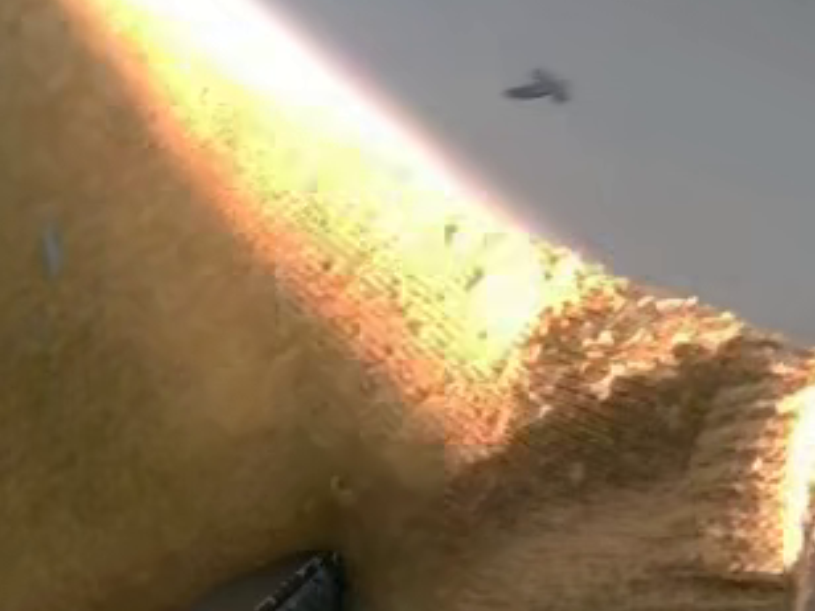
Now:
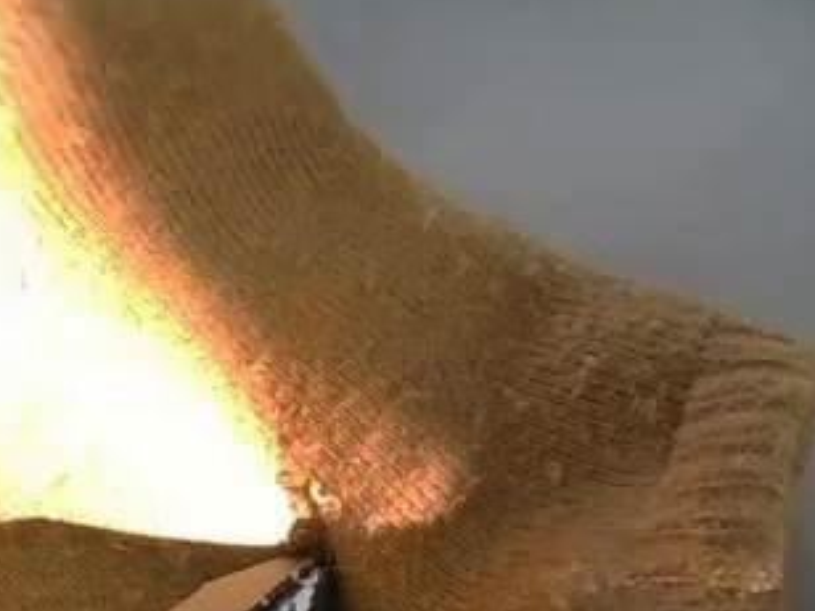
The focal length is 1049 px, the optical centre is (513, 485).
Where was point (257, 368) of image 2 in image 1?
moved
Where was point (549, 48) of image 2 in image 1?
out of view
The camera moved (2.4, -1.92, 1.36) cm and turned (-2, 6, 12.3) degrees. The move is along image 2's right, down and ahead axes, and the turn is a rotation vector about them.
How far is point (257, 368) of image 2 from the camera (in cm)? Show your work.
Same point in image 1: it moved, so can't triangulate
Depth by eye ~ 10.0 cm
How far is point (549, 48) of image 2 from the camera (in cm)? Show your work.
Same point in image 1: out of view, so can't triangulate
Depth by eye ~ 14.4 cm
